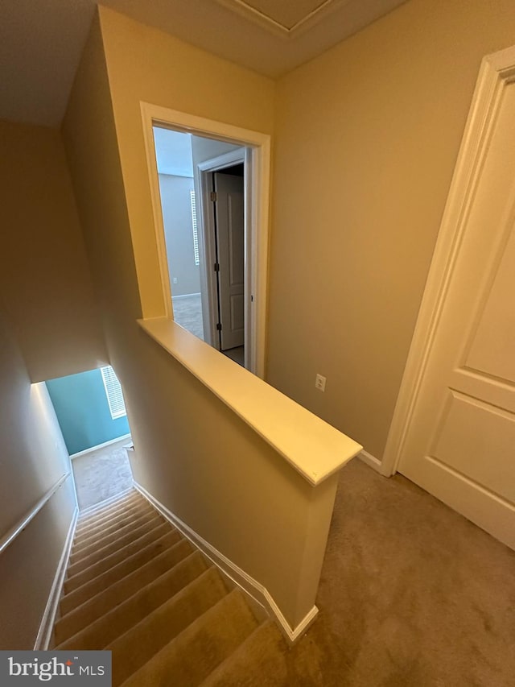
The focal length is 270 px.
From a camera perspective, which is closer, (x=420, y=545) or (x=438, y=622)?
(x=438, y=622)

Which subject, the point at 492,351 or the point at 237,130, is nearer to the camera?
the point at 492,351

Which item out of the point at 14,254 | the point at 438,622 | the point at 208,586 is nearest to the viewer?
the point at 438,622

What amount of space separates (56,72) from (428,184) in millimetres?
2121

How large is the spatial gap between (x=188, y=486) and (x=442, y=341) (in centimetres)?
166

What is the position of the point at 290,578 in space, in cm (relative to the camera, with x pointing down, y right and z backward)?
(80, 11, -91)

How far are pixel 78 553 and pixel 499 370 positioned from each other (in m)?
3.27

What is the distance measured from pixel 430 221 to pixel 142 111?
147 cm

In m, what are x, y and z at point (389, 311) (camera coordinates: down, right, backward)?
(-0.17, 0.71, -1.45)

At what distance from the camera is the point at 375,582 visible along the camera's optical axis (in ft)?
3.88

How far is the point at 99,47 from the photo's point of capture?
1.21 metres

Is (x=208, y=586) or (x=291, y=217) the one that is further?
(x=291, y=217)

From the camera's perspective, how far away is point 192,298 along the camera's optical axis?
6.45 metres

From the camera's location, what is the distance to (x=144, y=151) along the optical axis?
1.38 metres

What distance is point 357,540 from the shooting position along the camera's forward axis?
4.43 ft

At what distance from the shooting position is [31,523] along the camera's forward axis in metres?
1.80

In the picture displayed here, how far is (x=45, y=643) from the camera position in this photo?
1363 mm

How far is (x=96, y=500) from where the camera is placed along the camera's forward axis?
3.75 meters

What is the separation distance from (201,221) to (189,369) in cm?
231

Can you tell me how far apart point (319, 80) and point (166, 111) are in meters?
0.85

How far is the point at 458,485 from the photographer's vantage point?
1435 mm

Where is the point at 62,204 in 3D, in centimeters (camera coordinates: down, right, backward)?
(-131, -183, -253)

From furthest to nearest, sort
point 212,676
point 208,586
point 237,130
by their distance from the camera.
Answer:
1. point 237,130
2. point 208,586
3. point 212,676
